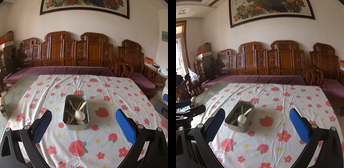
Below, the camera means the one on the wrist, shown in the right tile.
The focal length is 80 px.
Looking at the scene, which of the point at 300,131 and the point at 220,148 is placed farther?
the point at 220,148

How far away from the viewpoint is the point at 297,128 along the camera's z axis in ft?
0.276

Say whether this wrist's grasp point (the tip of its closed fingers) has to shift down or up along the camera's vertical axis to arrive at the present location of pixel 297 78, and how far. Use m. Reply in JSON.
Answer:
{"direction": "up", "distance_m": 0.134}

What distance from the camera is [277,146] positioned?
0.265 metres

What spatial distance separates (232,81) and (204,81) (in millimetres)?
868

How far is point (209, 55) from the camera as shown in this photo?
5.780 feet

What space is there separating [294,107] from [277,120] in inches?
6.78

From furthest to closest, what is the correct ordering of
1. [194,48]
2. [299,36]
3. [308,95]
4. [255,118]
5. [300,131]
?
[194,48]
[299,36]
[308,95]
[255,118]
[300,131]

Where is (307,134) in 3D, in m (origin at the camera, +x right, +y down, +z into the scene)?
(0.051, 0.052, 0.060)

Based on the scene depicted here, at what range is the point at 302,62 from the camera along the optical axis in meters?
1.227

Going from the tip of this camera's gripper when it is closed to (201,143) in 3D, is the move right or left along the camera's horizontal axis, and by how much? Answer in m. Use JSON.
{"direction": "left", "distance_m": 0.046}

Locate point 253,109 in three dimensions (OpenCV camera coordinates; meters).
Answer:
(-0.038, 0.163, 0.483)

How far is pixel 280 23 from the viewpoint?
3.716ft

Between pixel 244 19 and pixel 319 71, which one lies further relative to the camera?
pixel 244 19

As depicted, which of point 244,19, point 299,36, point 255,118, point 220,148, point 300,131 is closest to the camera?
point 300,131

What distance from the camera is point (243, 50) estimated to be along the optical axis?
5.062 ft

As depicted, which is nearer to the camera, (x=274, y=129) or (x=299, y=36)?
(x=274, y=129)

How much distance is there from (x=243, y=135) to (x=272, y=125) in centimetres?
16.2

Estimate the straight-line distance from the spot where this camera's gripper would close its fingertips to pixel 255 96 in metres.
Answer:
0.540

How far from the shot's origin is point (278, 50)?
1322 mm

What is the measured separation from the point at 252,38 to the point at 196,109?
1.626 metres

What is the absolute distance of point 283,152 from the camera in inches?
9.17

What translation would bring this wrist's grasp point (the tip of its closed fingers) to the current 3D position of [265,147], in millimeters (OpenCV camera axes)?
(31, 238, 143)

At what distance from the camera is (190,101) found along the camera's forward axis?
176mm

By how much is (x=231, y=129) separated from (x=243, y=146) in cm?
12.8

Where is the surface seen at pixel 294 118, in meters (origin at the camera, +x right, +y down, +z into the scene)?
(0.050, 0.047, 0.097)

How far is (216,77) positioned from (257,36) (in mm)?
1362
